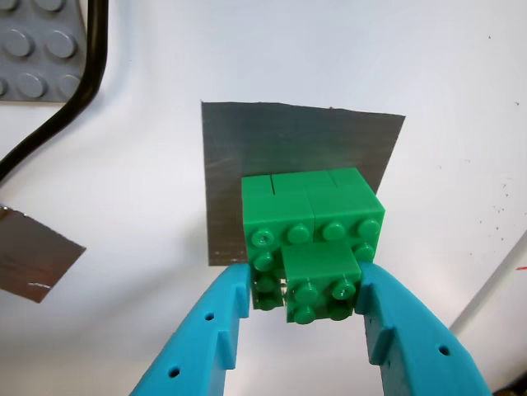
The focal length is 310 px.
<question>What depth would a depth sensor at the camera report for the green brick located at (x=323, y=270) in cm? Digits only.</question>
<answer>6.2</answer>
<question>the green brick located at (x=323, y=270), width
(in cm) Digits only.</question>
<answer>1.5</answer>
